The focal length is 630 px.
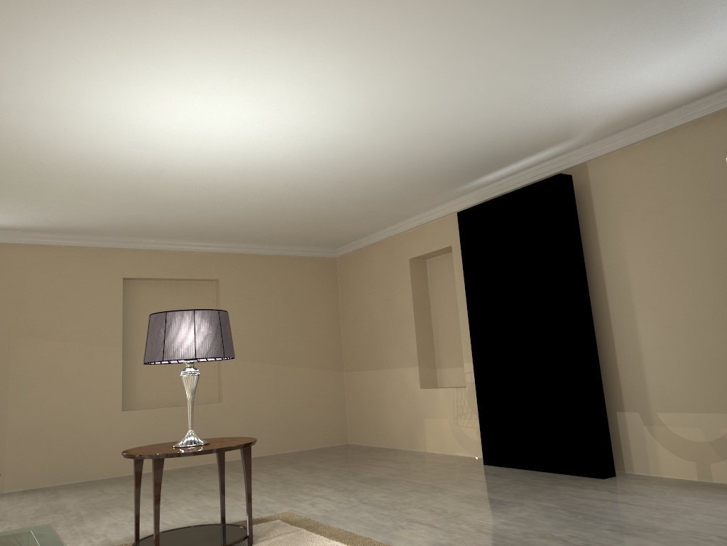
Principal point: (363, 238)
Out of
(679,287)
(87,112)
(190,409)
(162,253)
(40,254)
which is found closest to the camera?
(190,409)

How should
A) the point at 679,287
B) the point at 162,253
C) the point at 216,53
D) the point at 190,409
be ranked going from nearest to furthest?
1. the point at 216,53
2. the point at 190,409
3. the point at 679,287
4. the point at 162,253

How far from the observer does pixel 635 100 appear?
3972 millimetres

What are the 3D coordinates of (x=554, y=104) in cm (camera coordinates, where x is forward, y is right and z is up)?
(395, 120, 84)

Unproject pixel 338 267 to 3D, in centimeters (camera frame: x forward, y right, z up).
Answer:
(788, -32, -36)

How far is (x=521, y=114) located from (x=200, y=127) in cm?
205

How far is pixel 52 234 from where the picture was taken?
20.3 feet

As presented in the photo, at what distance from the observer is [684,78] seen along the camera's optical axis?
3.70 meters

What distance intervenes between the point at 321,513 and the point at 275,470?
2029 millimetres

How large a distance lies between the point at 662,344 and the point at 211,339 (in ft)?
9.63

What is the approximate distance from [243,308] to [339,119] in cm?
372

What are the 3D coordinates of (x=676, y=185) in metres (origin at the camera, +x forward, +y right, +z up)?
(4.15, 2.07, 0.35)

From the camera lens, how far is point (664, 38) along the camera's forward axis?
3.21 m

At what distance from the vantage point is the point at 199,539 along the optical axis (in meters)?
3.13

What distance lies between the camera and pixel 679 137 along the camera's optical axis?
4.15 meters

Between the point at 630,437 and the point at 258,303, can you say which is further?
the point at 258,303

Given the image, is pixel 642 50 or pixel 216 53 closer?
pixel 216 53

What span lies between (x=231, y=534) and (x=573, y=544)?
65.2 inches

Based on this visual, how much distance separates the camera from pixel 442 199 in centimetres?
598

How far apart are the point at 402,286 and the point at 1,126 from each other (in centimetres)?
411

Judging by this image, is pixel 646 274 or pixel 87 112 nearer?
pixel 87 112

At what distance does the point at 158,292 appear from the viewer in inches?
267

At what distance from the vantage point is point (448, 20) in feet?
9.52
